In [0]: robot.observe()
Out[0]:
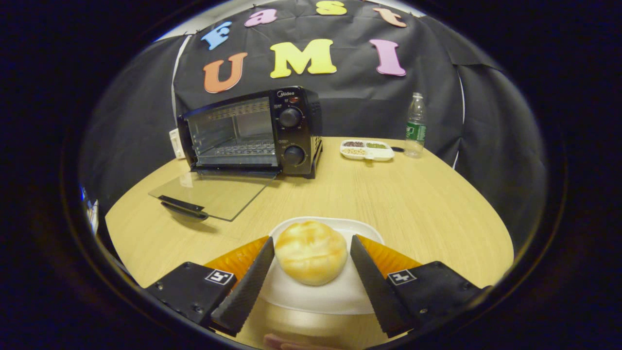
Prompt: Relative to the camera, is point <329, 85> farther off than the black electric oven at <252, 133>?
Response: yes

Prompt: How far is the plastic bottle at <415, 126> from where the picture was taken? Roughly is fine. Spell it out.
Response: thirty-four centimetres

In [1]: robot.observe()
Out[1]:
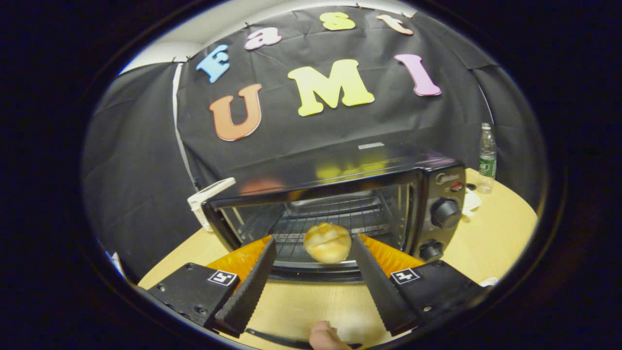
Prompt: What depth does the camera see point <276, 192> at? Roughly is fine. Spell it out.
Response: sixteen centimetres

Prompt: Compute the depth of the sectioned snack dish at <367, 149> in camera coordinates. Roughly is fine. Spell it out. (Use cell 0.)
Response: forty-two centimetres

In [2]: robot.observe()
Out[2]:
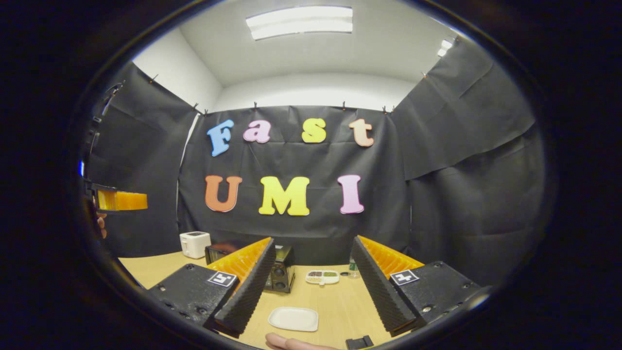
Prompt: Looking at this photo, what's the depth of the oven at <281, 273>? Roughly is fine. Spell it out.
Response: forty-five centimetres

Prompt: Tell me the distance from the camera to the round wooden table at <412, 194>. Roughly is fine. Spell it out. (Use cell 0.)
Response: twenty-four centimetres

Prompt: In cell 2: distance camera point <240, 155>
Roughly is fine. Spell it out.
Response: one hundred sixteen centimetres

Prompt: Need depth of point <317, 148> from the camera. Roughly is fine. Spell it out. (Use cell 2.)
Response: one hundred twenty centimetres

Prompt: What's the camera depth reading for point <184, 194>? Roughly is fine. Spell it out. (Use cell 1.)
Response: sixty-four centimetres

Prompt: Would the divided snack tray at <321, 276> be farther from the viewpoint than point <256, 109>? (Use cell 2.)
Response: no

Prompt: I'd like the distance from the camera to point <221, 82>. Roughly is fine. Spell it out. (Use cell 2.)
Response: two hundred eight centimetres

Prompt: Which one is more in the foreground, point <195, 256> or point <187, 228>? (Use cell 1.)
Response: point <195, 256>

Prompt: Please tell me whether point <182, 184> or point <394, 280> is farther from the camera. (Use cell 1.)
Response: point <182, 184>

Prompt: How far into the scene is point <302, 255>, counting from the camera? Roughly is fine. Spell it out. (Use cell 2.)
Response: ninety-two centimetres

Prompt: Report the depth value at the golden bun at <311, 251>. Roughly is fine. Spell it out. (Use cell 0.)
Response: twelve centimetres

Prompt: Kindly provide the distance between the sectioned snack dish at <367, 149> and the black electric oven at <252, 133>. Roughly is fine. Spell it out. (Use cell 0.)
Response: thirty-eight centimetres

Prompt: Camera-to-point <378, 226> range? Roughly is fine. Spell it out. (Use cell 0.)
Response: nineteen centimetres

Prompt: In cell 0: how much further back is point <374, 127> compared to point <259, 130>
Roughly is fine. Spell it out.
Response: twenty-one centimetres

